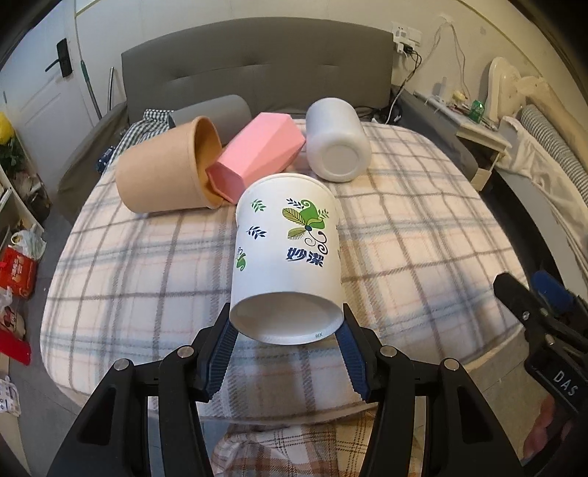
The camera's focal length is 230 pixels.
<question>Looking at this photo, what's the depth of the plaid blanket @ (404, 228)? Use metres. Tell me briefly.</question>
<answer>The plaid blanket @ (404, 228) sits 0.203 m from the camera.</answer>
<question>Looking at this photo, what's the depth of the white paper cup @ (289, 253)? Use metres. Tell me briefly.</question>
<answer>The white paper cup @ (289, 253) sits 0.094 m from the camera.</answer>
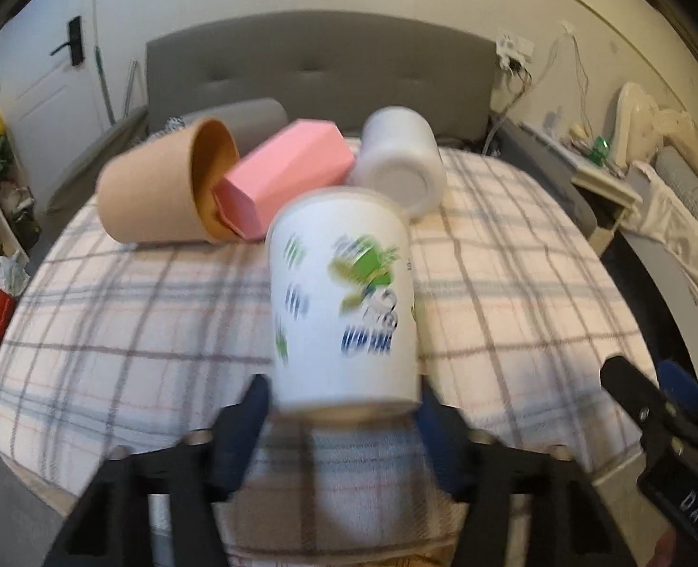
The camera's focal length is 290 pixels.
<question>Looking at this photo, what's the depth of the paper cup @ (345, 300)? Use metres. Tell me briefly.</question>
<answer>The paper cup @ (345, 300) sits 0.095 m from the camera.</answer>
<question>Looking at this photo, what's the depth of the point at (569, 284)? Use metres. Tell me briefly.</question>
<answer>The point at (569, 284) sits 0.201 m from the camera.</answer>
